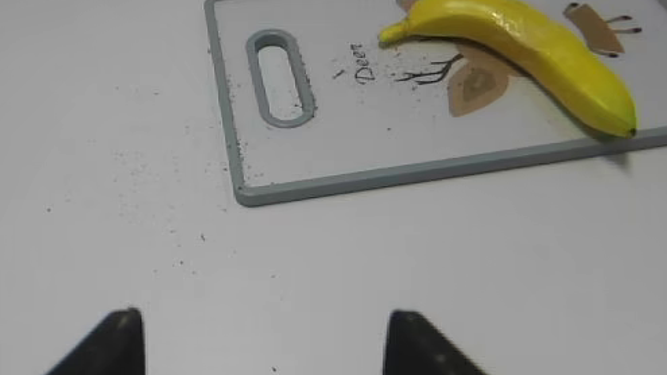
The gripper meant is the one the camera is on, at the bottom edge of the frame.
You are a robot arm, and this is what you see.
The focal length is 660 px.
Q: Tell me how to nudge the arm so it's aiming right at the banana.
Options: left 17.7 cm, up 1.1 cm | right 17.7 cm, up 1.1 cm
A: right 17.7 cm, up 1.1 cm
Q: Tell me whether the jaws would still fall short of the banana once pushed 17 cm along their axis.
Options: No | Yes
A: Yes
